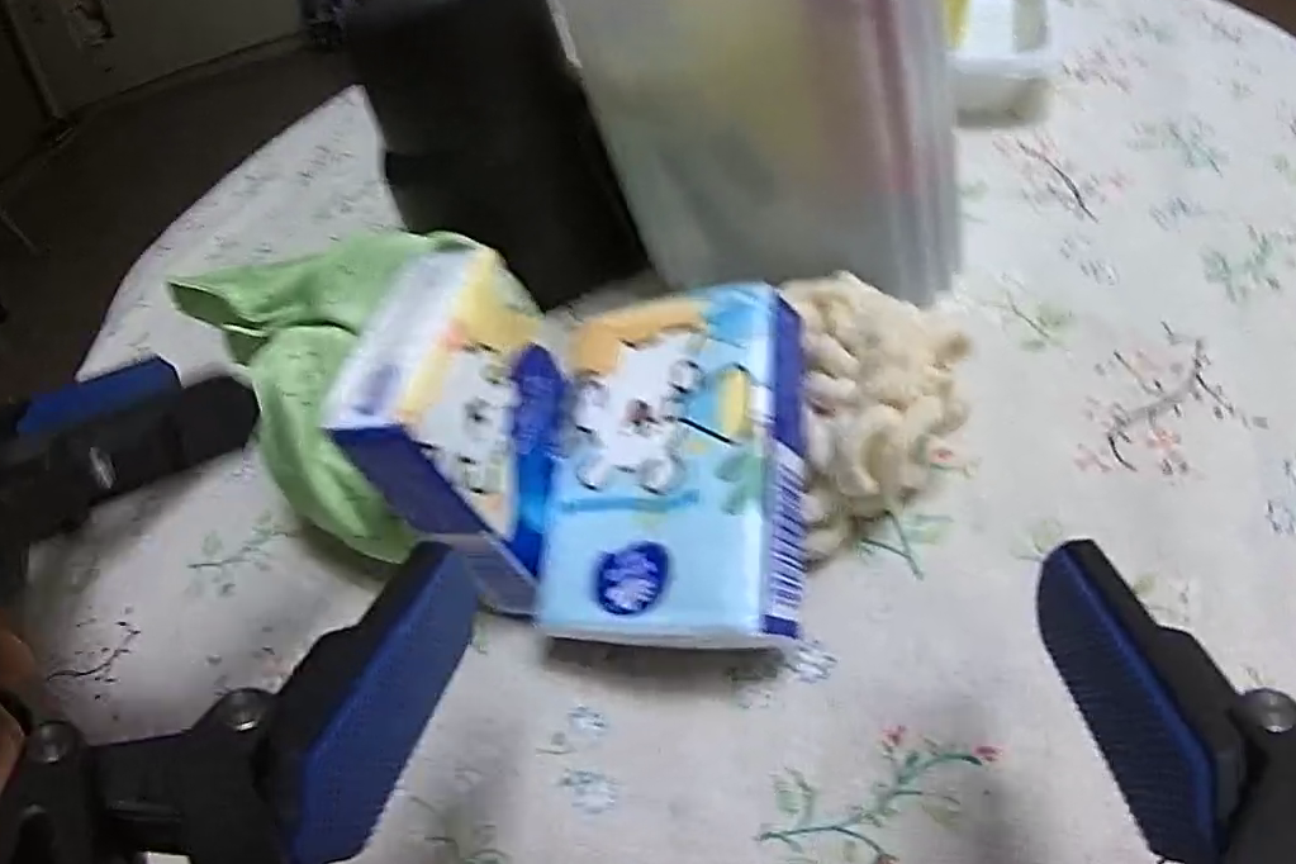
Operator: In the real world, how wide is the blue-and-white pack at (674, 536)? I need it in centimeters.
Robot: Approximately 5.3 centimeters
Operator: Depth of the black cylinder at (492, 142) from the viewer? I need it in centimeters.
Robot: Approximately 22.4 centimeters
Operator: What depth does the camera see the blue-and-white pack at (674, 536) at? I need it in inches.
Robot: Approximately 5.8 inches
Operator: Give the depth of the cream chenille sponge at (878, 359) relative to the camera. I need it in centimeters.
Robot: Approximately 16.9 centimeters
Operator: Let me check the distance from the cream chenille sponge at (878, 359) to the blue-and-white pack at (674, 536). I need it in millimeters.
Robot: Approximately 59 millimeters
